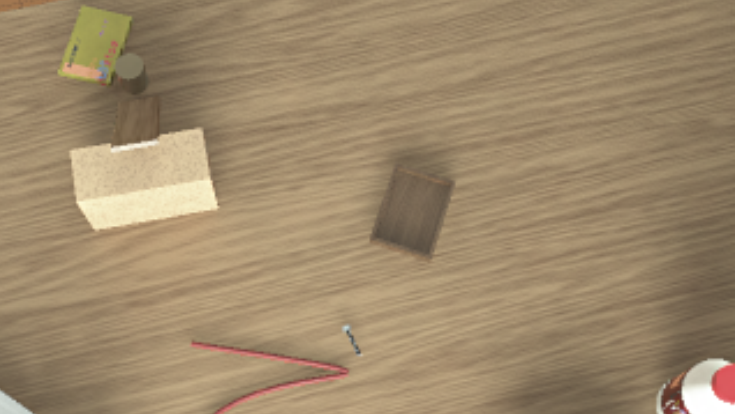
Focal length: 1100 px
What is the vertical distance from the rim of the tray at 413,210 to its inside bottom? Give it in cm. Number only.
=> 0.8
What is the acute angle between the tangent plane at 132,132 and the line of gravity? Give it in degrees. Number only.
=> 42
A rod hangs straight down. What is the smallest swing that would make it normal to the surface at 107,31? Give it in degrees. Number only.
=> 0
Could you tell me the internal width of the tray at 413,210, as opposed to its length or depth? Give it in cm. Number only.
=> 5.3
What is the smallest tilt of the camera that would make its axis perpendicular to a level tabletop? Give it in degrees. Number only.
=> 19
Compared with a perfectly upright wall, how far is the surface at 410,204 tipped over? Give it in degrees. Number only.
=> 90
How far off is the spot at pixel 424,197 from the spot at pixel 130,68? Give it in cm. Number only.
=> 30.4
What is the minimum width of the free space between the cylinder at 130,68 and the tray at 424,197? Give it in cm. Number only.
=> 25.4
